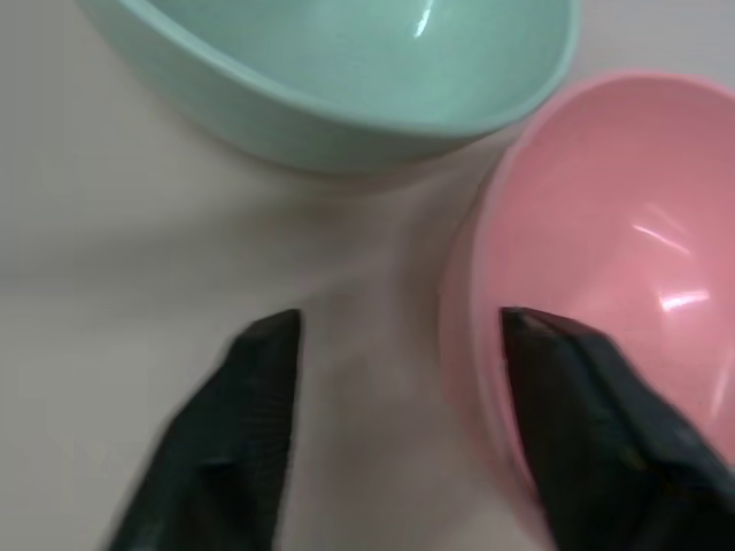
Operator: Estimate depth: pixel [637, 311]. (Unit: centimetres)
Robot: Its depth is about 16.0 cm.
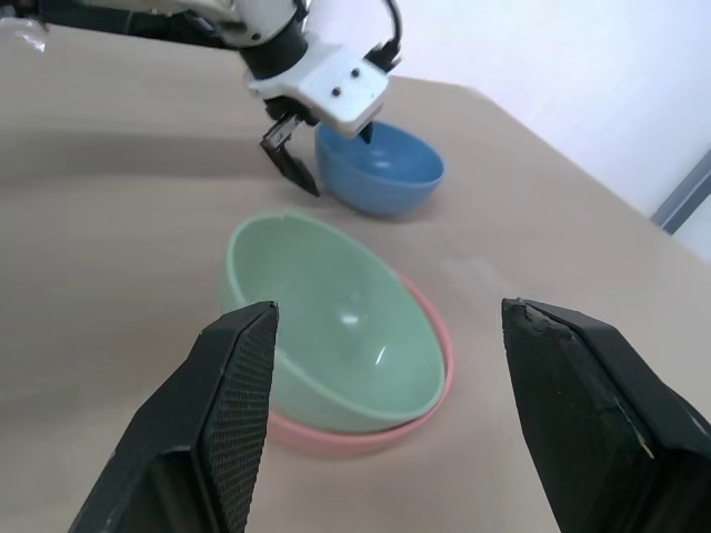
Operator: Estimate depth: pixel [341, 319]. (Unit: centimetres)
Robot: Its depth is about 29.0 cm.
